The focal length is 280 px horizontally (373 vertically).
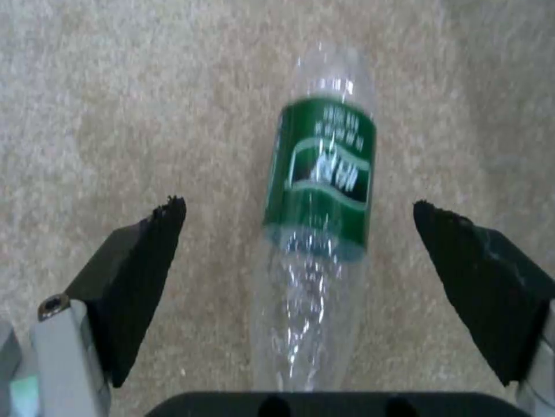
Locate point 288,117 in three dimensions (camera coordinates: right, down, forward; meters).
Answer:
(0.006, -0.038, 0.155)

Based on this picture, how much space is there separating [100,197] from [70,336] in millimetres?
148

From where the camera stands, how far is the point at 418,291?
19.0 cm

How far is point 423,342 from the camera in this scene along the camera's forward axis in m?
0.18

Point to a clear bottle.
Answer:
(318, 179)

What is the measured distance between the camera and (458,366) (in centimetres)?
17.8

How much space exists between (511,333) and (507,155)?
195mm

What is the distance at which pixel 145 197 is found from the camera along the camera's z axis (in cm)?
19.2

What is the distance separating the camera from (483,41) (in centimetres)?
25.1

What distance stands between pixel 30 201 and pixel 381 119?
25.3 cm

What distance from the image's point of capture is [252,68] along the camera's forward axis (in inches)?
8.90

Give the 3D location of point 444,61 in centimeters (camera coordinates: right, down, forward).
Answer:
(14.4, -9.6, 24.2)

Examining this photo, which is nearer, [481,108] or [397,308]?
[397,308]

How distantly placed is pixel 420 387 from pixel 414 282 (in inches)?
1.91

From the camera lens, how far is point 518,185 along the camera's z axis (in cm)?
21.6

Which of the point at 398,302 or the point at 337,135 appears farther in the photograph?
the point at 398,302

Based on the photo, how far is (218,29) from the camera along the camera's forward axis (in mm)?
234

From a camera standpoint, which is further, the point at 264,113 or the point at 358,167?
the point at 264,113
